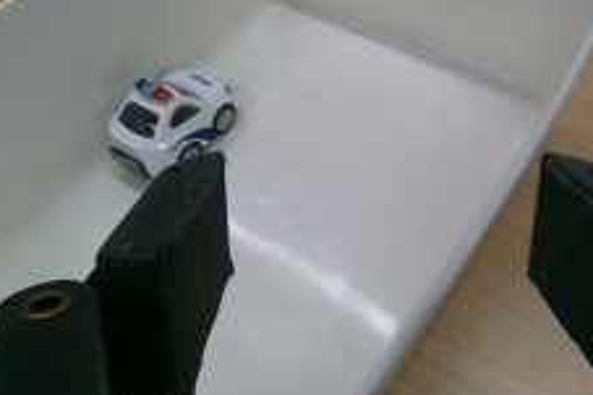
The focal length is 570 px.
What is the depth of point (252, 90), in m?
0.309
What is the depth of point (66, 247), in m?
0.266
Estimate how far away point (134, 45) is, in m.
0.281
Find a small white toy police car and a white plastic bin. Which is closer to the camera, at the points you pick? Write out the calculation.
Small white toy police car: pixel (176, 113), depth ≈ 26.5 cm
White plastic bin: pixel (398, 58), depth ≈ 30.9 cm
Depths: 26.5 < 30.9
Closer to the camera: small white toy police car
